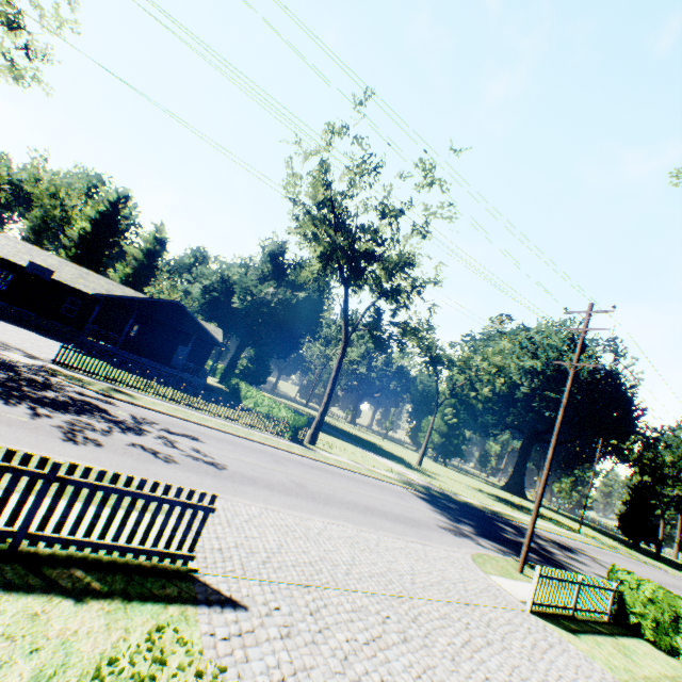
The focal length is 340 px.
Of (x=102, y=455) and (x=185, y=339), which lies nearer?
(x=102, y=455)

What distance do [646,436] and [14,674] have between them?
80.1 m

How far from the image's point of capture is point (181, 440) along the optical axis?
1324 centimetres

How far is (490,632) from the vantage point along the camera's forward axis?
25.9 ft

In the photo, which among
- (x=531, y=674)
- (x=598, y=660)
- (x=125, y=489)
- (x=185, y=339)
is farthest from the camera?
(x=185, y=339)

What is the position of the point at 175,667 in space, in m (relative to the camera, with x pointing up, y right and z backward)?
(-3.82, -1.94, -3.99)

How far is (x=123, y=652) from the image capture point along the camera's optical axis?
3912 millimetres

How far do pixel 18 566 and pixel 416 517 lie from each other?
15.0 metres

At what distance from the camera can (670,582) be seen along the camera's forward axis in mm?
30672

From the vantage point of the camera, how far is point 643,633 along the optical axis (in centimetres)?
1246

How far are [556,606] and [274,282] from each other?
45.7 m

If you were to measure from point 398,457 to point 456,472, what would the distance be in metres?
28.0

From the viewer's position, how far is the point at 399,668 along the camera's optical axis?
5.48 meters

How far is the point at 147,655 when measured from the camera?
3.99 m

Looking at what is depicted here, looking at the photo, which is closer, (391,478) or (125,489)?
(125,489)

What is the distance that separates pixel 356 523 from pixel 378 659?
629 centimetres

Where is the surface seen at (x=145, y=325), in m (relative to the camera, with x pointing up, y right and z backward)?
(1.51, -19.08, -33.28)

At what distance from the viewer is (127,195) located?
61219 millimetres

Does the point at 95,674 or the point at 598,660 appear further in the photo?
the point at 598,660

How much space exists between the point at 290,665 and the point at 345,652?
1.12 m

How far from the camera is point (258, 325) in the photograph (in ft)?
162

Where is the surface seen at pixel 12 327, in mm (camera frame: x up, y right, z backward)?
(948, -23409, -24281)

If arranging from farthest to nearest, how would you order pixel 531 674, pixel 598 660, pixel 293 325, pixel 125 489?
pixel 293 325 > pixel 598 660 > pixel 531 674 > pixel 125 489
